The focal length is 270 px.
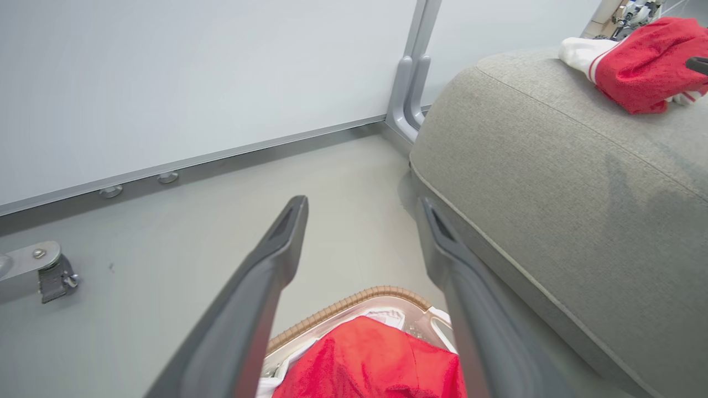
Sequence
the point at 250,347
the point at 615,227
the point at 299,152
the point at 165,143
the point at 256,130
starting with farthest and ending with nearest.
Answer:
the point at 299,152
the point at 256,130
the point at 165,143
the point at 615,227
the point at 250,347

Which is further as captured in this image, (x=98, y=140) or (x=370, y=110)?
(x=370, y=110)

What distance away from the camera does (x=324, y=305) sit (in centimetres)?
43.9

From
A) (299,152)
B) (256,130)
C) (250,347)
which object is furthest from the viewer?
(299,152)

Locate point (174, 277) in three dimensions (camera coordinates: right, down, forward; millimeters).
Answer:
(-294, 143, 432)

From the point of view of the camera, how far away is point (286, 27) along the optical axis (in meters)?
0.460

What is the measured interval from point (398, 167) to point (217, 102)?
0.447 meters

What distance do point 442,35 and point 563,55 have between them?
361 mm

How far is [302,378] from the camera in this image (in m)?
0.275

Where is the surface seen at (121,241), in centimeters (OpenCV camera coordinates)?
(-40.7, 9.0, 45.7)

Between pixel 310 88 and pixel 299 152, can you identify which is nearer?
pixel 310 88

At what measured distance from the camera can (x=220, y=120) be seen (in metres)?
0.503

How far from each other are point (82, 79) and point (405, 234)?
1.911 feet

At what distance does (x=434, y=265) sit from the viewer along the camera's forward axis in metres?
0.086

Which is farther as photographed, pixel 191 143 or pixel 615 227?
pixel 191 143

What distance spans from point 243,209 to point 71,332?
12.07 inches

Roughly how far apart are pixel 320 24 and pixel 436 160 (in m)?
0.327

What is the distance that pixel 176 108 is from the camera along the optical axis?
0.444 metres

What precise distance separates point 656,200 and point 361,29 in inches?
20.97

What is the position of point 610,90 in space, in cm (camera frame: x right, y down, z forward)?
(31.5, -12.2, 31.8)

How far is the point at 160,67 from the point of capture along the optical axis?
39.3 centimetres

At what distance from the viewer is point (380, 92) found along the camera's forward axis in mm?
691

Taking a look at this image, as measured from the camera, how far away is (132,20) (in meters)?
0.339
